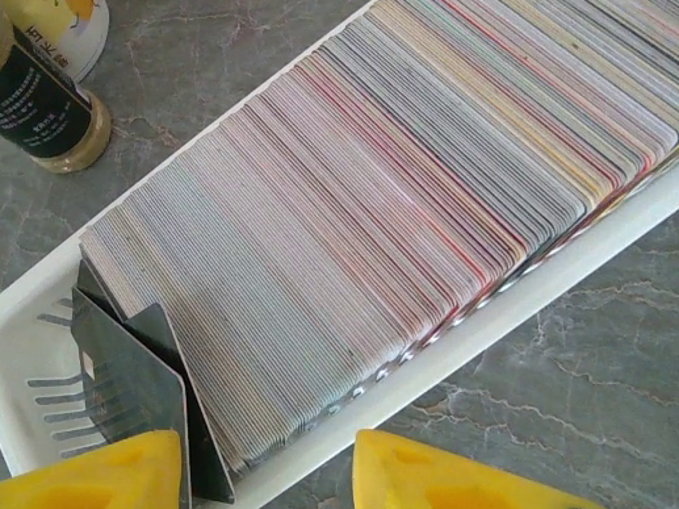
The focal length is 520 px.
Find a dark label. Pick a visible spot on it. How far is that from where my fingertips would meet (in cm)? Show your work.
Where the fingertips would meet: at (268, 454), depth ≈ 9.3 cm
Dark label: at (32, 104), depth ≈ 19.0 cm
Forward = object depth - fingertip depth = 19.0 - 9.3 = 9.7 cm
Right of the fingertips ≈ -8.8 cm
Down from the fingertips ≈ -9.3 cm
Straight-line distance = √(forward² + right² + down²) = √(9.7² + (-8.8)² + (-9.3)²) = 16.1 cm
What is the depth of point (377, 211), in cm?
13.6
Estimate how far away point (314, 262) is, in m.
0.137
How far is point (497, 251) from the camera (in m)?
0.127
